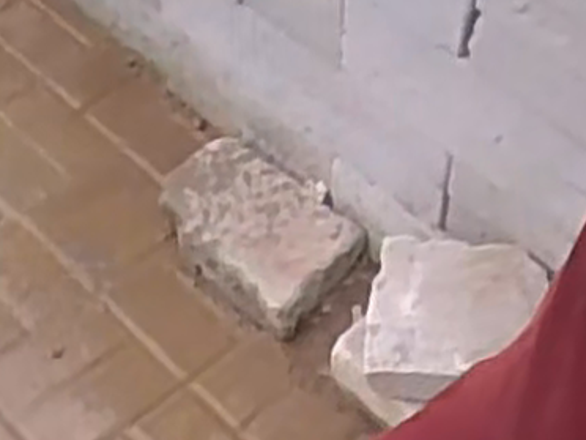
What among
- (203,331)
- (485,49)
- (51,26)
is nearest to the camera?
(485,49)

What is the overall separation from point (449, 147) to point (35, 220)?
27.68 inches

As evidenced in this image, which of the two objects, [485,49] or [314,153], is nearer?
[485,49]

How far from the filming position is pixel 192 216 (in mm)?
1793

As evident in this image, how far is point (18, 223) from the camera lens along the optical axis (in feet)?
6.230

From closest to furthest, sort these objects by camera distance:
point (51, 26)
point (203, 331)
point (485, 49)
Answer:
point (485, 49) → point (203, 331) → point (51, 26)

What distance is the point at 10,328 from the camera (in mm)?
1806

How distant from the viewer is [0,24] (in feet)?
7.110

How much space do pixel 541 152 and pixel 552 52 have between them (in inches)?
5.75

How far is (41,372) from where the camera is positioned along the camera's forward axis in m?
1.697

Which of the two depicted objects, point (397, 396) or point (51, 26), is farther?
point (51, 26)

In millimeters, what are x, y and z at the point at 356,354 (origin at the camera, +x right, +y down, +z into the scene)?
(81, 172, 1545)

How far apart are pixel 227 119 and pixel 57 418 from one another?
607 mm

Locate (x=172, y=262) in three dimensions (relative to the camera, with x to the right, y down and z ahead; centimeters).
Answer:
(-18.6, 6.6, 184.9)

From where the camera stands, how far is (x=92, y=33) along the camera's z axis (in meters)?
2.223

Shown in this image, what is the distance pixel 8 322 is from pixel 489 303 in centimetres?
74.8

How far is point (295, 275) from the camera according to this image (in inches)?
68.79

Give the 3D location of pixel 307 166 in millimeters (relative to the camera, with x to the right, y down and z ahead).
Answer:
(23, -83, 1866)

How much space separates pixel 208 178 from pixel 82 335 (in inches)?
11.93

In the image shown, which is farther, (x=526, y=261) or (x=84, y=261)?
(x=84, y=261)

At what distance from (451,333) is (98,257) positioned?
625mm

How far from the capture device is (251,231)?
5.877 ft

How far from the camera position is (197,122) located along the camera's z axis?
2.057 metres
